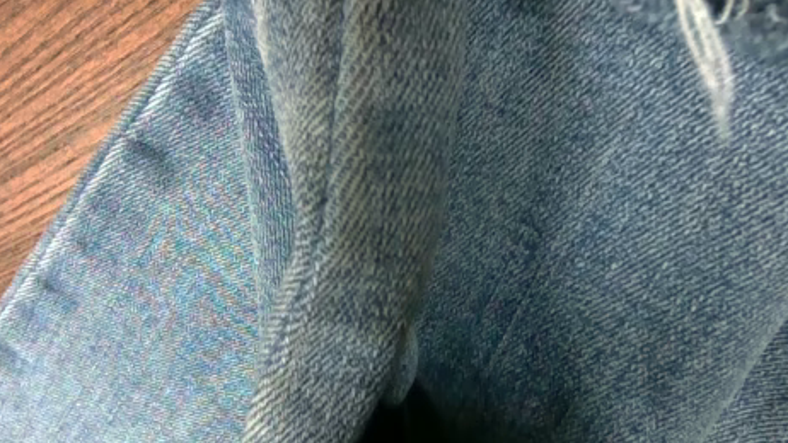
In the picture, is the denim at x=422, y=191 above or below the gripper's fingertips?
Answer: The denim at x=422, y=191 appears above the gripper's fingertips in the picture.
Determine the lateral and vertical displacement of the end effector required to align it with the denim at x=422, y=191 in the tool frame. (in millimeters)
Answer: Shift it 5mm to the right and 37mm up.
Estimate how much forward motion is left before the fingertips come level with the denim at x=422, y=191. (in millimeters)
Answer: Still 10mm.
